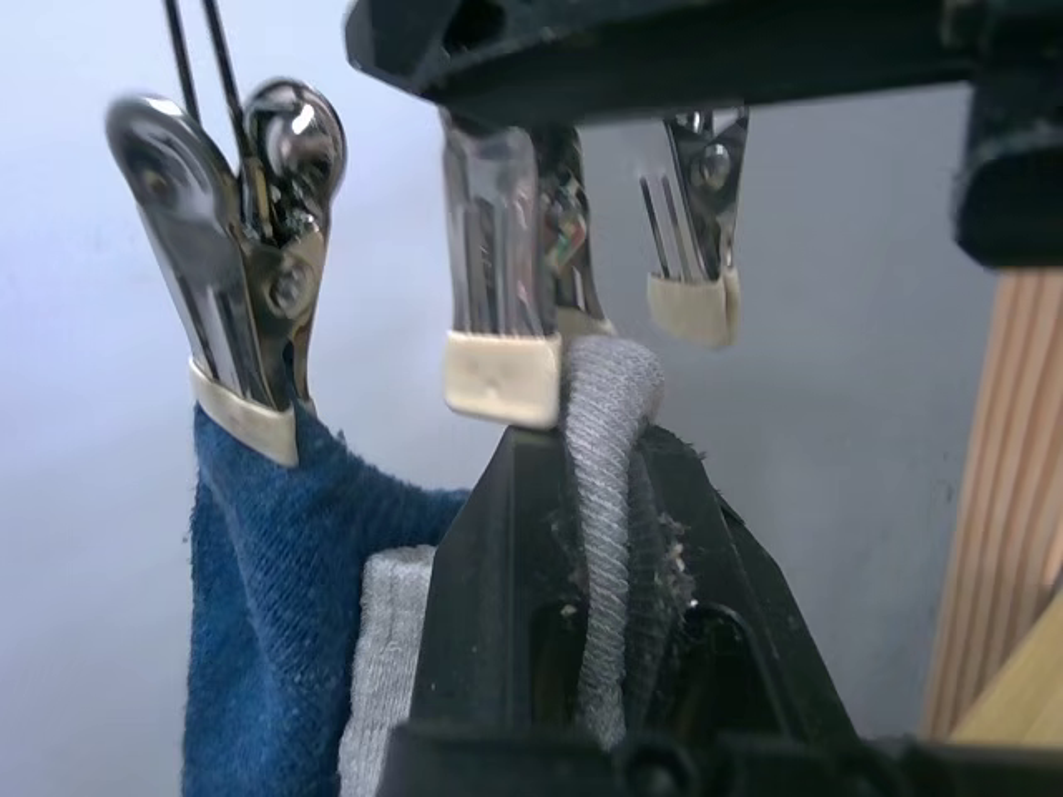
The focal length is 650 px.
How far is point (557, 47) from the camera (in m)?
0.064
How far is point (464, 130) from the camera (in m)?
0.084
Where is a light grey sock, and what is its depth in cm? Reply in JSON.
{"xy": [615, 374], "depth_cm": 9.2}
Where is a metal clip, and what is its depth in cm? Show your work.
Location: (238, 239)
Endpoints: (158, 257), (331, 198)
Span in pixels = sqrt((331 - 158)**2 + (257 - 198)**2) = 183 px
Real span ~ 2.6 cm
Distance = focal length * real span / span in pixels = 650 * 2.6 / 183 = 9.2 cm
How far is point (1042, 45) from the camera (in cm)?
6.3
